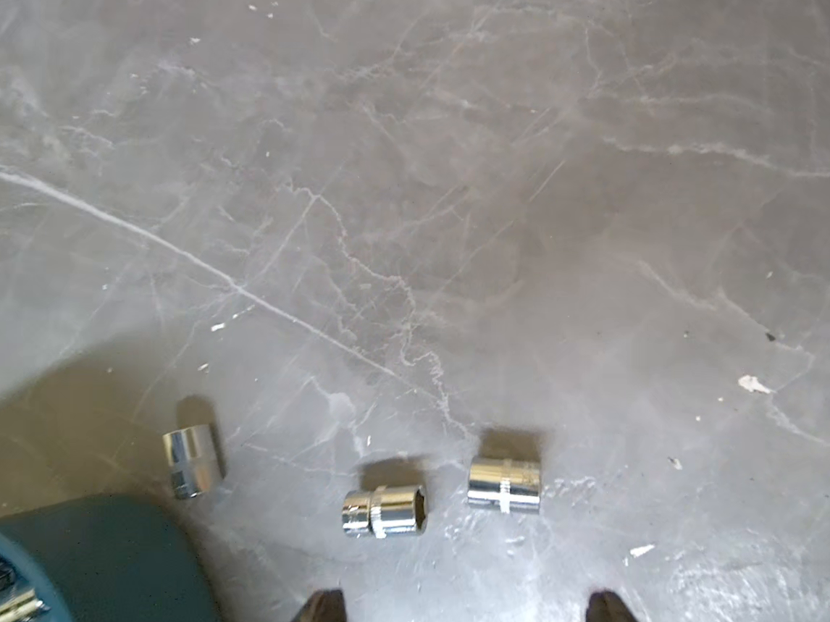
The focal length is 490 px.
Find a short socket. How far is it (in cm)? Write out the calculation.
Location: (384, 510)
Opposite edges: (341, 515), (425, 509)
Size in the image = √((425 - 341)² + (515 - 509)²) = 84 px
Physical size ≈ 3.2 cm
Distance = focal length × physical size / size in the image = 490 × 3.2 / 84 = 18.7 cm
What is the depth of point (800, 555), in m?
0.169
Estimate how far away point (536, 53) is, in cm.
18.5
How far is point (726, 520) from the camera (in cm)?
17.3
